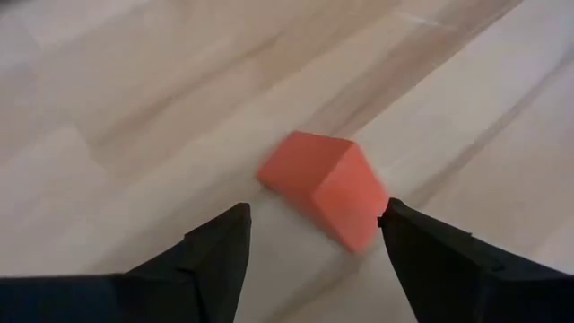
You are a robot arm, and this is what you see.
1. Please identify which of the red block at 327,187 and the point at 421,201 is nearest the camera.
That's the red block at 327,187.
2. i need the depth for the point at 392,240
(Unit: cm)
Roughly 9.2 cm from the viewpoint.
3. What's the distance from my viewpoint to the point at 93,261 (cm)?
The depth is 12.2 cm.
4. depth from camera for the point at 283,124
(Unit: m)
Looks like 0.147 m.
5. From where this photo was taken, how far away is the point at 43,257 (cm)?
Around 12.2 cm.
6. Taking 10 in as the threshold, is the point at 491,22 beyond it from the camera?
no
